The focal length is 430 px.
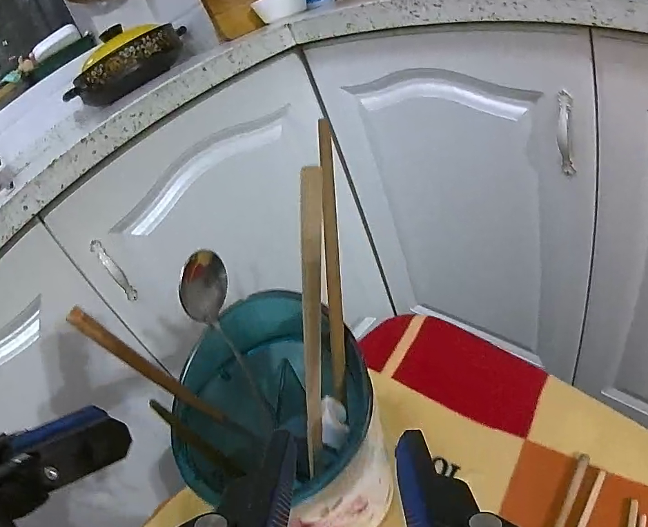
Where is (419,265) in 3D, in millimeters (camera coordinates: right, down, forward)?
(189, 2, 827)

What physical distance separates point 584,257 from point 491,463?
0.383 metres

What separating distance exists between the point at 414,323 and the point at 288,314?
177 mm

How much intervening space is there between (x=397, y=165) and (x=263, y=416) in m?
0.524

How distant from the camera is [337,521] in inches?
8.04

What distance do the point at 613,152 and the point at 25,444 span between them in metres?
0.567

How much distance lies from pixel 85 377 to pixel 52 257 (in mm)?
184

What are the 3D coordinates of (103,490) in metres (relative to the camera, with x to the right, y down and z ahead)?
(-0.383, 0.365, 0.576)

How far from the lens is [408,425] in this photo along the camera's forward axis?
308mm

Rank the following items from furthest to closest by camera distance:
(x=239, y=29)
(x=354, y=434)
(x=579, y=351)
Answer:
(x=239, y=29) > (x=579, y=351) > (x=354, y=434)

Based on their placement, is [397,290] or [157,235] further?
[397,290]

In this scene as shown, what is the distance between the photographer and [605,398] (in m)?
0.617

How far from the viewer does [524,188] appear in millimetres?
527

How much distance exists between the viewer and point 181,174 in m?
0.573

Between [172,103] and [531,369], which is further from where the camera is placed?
[172,103]

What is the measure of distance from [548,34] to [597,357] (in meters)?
0.514

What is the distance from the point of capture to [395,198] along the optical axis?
745 millimetres

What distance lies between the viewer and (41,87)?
2.645 feet

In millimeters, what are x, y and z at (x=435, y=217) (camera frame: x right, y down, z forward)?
(186, -82, 703)

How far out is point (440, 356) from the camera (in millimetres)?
350

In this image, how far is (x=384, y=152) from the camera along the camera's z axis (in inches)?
26.89

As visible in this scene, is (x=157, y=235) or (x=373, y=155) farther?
(x=373, y=155)

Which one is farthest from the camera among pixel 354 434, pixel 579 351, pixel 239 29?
pixel 239 29
